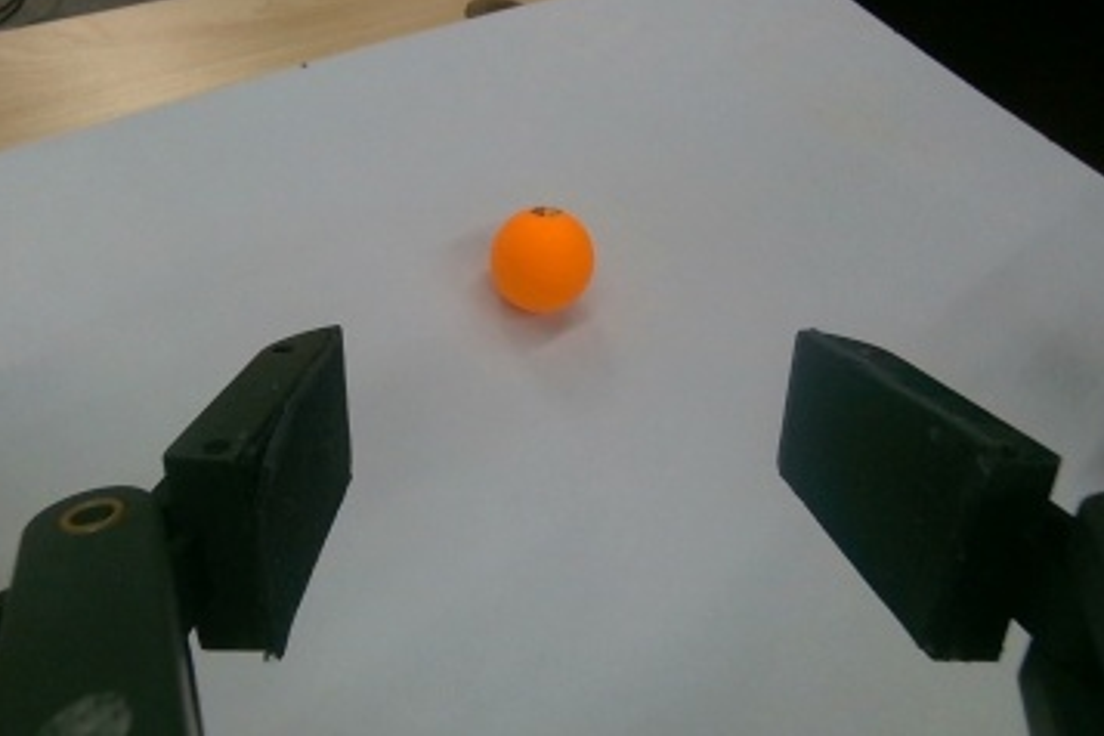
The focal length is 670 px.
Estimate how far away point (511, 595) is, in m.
0.211
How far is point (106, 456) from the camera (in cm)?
20.9
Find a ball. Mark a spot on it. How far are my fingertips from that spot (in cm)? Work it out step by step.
Where the fingertips would meet: at (557, 377), depth ≈ 11.2 cm
Ball: at (545, 264), depth ≈ 24.7 cm
Ahead = object depth − fingertip depth = 24.7 − 11.2 = 13.5 cm
Right of the fingertips ≈ 0.8 cm
Down from the fingertips ≈ -3.9 cm
Total distance = √(ahead² + right² + down²) = √(13.5² + 0.8² + (-3.9)²) = 14.1 cm
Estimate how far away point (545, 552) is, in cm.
22.1
